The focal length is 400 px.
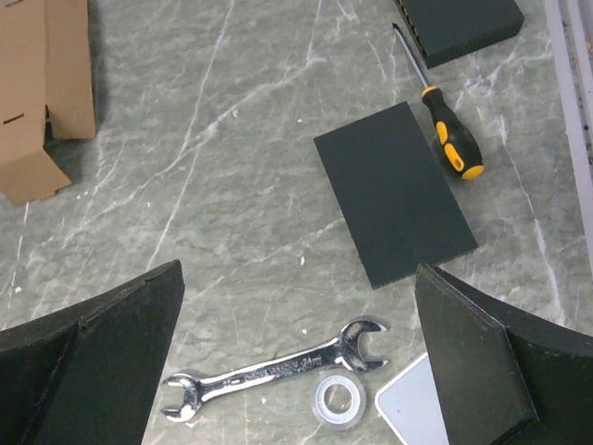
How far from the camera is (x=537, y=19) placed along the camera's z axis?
41.0 centimetres

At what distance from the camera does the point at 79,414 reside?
0.281ft

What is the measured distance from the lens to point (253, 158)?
440 mm

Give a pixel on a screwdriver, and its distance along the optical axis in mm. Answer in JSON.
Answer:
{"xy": [443, 125], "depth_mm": 379}

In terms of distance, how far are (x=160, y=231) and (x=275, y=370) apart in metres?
0.194

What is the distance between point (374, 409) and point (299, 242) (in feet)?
0.549

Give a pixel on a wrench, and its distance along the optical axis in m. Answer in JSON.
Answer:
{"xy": [276, 371], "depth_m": 0.372}

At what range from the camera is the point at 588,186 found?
1.175ft

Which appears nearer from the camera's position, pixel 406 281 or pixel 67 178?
pixel 406 281

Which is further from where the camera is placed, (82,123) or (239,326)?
(82,123)

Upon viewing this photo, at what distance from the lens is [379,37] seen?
0.444 m

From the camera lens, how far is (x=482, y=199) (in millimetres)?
375

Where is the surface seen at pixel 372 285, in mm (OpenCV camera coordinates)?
(68, 56, 358)

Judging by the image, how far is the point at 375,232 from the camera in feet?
1.200

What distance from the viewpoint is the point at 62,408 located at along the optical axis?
80mm

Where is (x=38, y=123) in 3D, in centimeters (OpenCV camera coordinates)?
(-28.8, -11.0, 45.9)

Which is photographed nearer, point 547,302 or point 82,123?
point 547,302

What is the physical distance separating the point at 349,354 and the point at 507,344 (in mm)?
300

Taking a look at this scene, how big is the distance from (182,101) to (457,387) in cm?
45.5
